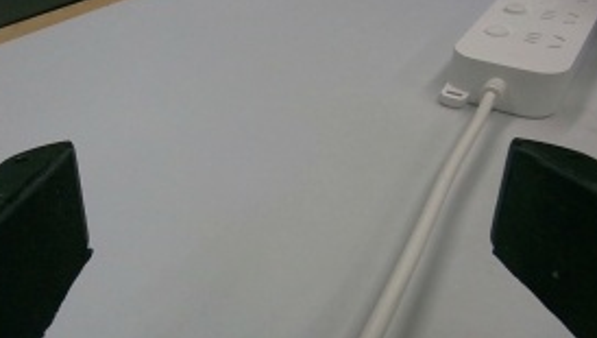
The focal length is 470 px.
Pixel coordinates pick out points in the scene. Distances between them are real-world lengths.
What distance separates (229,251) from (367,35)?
0.865 feet

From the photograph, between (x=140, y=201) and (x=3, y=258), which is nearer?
(x=3, y=258)

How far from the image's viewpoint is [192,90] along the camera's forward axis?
35.3 cm

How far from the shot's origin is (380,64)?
0.38 meters

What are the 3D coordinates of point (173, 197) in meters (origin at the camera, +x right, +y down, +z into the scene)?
(-0.070, 0.016, 0.257)

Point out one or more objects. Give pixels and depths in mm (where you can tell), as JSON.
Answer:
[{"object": "cord", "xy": [415, 258]}, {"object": "power strip", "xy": [534, 25], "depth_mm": 343}]

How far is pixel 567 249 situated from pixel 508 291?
0.442ft

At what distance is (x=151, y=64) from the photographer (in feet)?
1.27

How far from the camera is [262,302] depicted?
203 millimetres

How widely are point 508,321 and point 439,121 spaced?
0.482 feet

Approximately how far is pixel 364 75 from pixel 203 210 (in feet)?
0.58

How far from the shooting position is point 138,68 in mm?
385

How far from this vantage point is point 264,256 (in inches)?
8.81

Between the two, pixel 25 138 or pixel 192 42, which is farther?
pixel 192 42

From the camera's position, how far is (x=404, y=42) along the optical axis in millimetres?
405

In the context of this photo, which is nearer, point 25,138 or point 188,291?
point 188,291

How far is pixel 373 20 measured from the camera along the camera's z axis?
444mm

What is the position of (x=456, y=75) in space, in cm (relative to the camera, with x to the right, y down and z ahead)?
(10.1, -6.0, 31.8)
